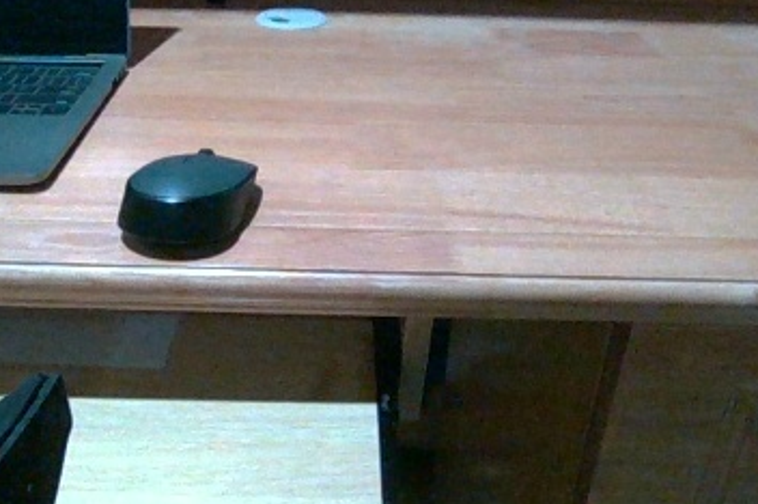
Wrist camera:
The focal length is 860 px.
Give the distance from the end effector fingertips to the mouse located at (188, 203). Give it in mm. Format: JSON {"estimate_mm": 311}
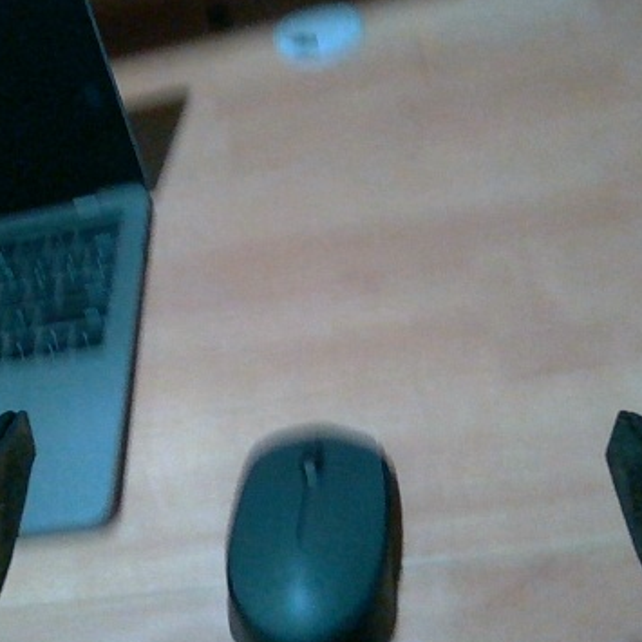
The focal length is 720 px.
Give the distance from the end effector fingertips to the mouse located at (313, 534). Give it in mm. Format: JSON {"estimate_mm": 161}
